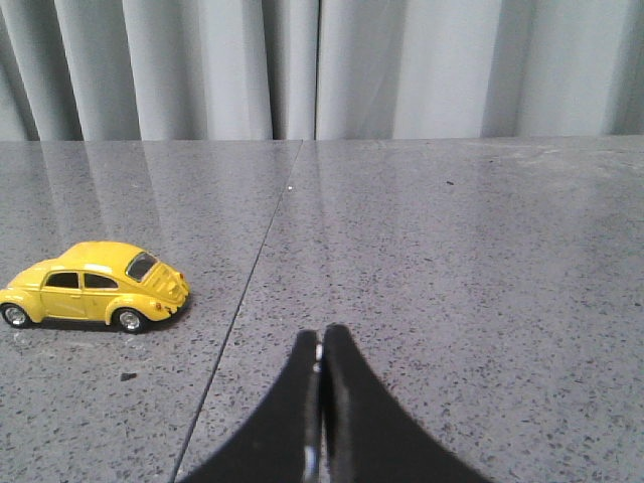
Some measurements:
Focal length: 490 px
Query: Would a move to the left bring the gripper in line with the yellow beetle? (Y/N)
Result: Y.
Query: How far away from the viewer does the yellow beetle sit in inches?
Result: Roughly 10.8 inches.
